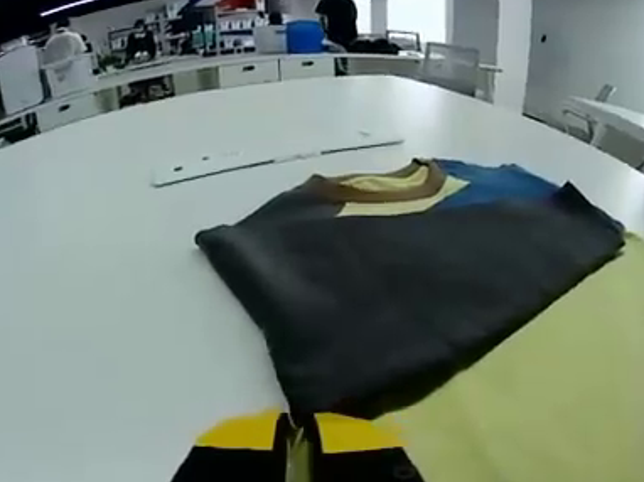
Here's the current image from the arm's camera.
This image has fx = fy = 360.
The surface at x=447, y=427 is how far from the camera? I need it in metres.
0.119 meters.
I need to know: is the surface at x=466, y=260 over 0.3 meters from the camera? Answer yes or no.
no
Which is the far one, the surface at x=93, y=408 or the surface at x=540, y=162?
The surface at x=540, y=162 is more distant.
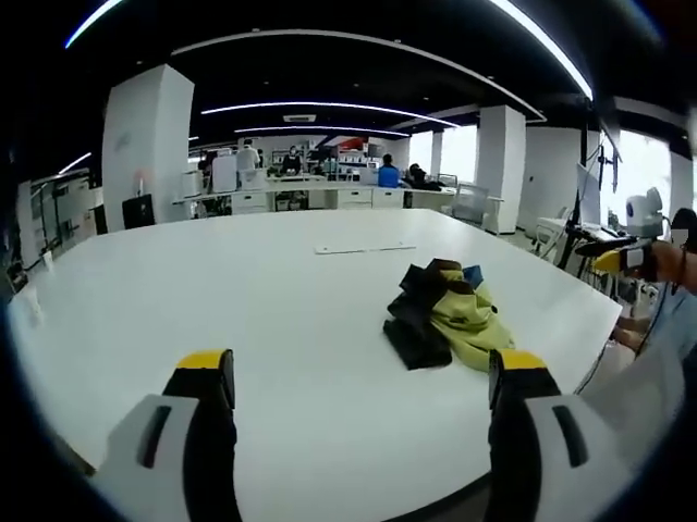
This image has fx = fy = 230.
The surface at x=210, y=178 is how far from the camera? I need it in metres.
1.983 meters.
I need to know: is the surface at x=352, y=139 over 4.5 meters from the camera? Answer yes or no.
yes
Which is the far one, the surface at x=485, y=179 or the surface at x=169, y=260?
The surface at x=485, y=179 is more distant.
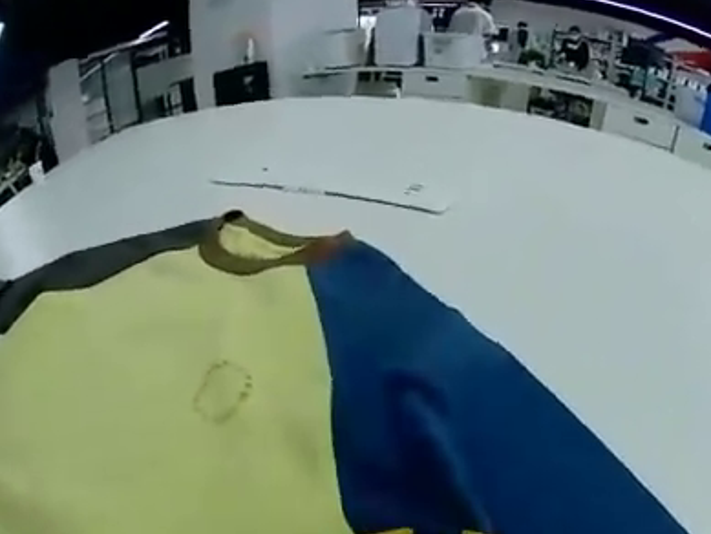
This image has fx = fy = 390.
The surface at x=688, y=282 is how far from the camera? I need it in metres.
0.225 meters.
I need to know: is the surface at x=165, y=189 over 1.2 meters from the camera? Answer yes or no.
no
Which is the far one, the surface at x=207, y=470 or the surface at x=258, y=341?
The surface at x=258, y=341 is more distant.
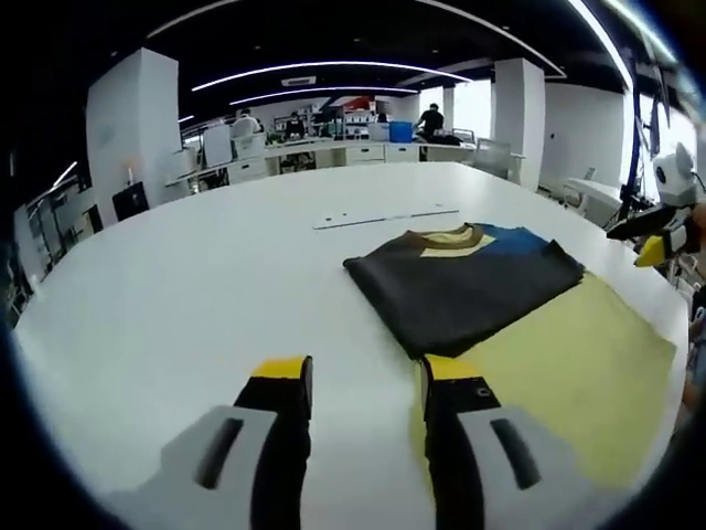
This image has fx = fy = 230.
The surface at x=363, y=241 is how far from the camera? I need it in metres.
0.344 meters.
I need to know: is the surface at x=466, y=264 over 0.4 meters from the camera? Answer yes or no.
no
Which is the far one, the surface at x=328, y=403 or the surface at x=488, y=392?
The surface at x=328, y=403 is more distant.
